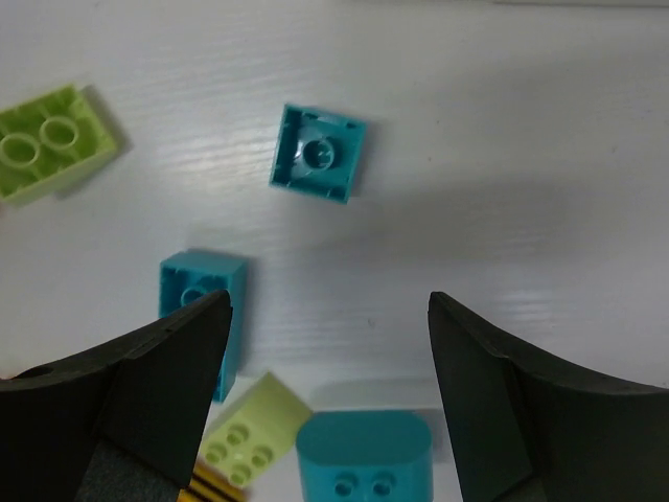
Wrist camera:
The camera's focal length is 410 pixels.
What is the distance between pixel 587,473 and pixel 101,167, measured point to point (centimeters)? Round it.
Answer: roughly 20 cm
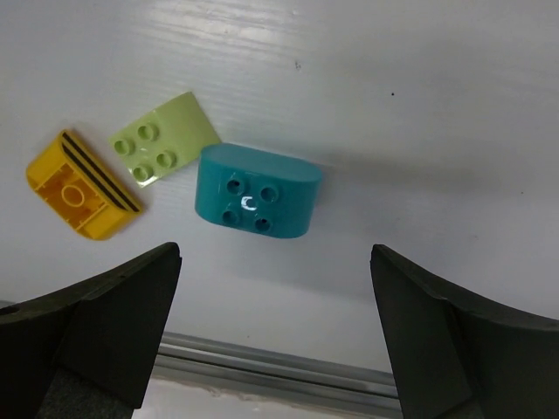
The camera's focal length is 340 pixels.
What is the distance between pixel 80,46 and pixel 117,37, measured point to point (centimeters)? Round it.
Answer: roughly 2 cm
